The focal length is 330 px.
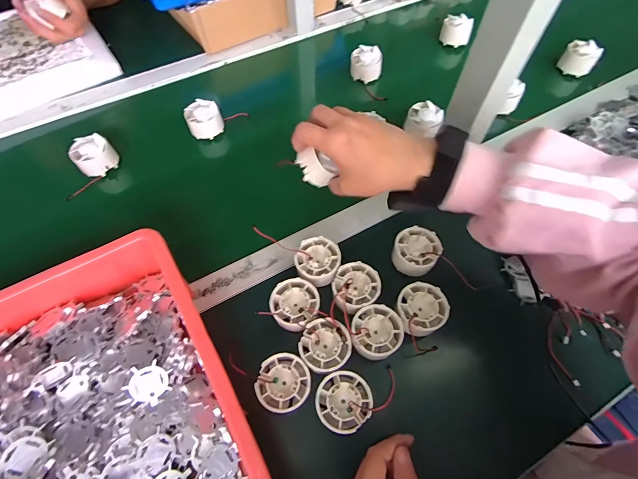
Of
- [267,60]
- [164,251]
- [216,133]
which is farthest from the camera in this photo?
[267,60]

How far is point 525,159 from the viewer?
0.812 feet

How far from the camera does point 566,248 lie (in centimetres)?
24.8

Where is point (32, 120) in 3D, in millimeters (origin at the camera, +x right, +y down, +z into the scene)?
(-501, -208, 581)

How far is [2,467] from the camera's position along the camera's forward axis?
0.285 metres

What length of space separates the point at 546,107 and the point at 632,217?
1.677 ft

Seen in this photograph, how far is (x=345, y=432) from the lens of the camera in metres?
0.301

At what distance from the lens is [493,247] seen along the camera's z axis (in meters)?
0.272

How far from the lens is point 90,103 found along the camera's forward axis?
596 mm

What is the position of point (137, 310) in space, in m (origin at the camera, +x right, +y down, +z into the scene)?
(-0.189, 0.074, 0.347)

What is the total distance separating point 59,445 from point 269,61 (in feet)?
2.353

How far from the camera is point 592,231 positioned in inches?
9.34

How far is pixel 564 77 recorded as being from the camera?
0.612 metres

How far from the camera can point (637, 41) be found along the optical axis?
4.560 ft

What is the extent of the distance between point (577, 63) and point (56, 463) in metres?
0.904

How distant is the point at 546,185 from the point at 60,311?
0.470 m

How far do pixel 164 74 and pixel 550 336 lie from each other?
73.1 cm

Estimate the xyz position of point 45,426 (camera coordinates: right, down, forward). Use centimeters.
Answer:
(-25.4, 17.3, 30.9)

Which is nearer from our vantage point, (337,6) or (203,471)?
(203,471)

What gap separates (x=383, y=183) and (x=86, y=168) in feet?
1.438

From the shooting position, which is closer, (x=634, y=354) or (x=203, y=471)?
(x=634, y=354)

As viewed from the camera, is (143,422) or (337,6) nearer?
(143,422)

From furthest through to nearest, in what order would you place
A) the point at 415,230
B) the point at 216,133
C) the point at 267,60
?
the point at 267,60 > the point at 216,133 > the point at 415,230
